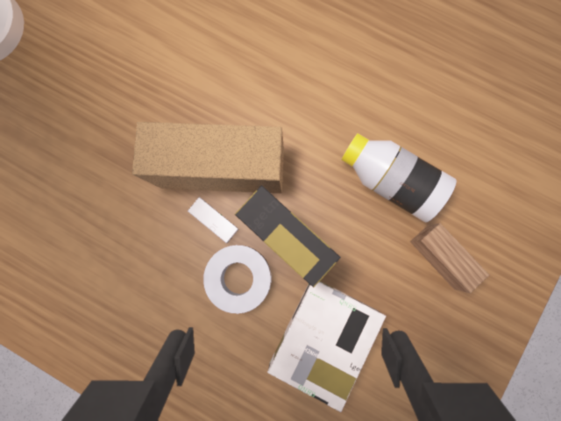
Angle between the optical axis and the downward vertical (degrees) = 7
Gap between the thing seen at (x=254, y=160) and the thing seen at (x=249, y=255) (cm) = 5.6
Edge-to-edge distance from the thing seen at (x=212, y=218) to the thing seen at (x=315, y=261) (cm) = 1.2
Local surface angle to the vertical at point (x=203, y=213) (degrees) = 90
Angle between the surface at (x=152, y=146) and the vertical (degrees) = 90
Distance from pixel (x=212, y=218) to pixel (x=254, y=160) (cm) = 9.3
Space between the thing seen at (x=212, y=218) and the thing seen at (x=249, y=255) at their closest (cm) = 0.5
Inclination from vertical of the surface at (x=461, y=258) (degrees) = 90
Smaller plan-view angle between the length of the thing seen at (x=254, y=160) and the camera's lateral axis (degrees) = 3
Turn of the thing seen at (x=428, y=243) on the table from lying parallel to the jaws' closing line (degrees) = 48
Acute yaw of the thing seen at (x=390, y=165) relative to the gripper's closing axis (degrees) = 32
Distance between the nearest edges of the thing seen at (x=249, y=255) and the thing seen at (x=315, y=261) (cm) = 1.4
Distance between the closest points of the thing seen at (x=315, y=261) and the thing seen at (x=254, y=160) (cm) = 1.1
